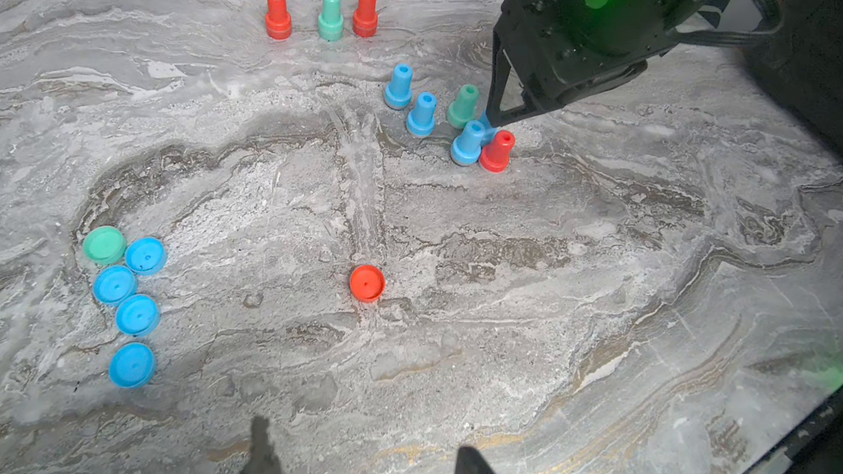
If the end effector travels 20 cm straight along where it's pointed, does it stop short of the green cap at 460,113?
yes

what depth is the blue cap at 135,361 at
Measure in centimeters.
25.6 cm

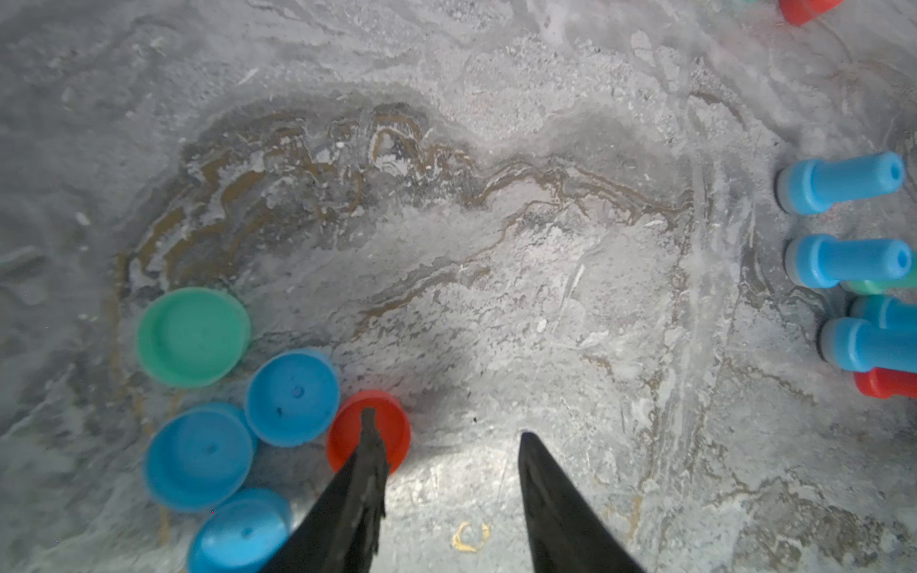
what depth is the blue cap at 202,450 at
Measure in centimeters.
9.3 cm

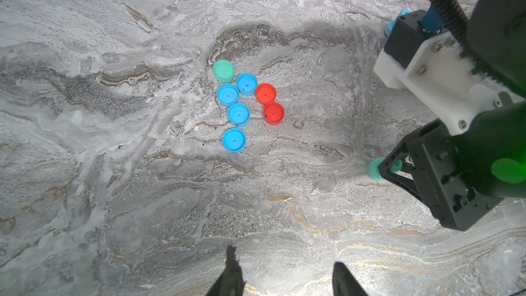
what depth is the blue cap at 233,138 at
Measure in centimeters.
24.0 cm

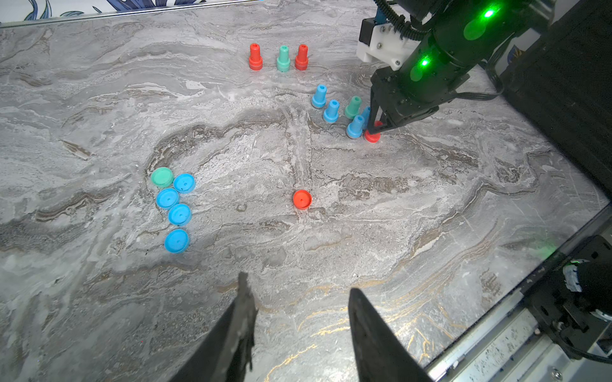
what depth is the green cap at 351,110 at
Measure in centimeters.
37.3 cm

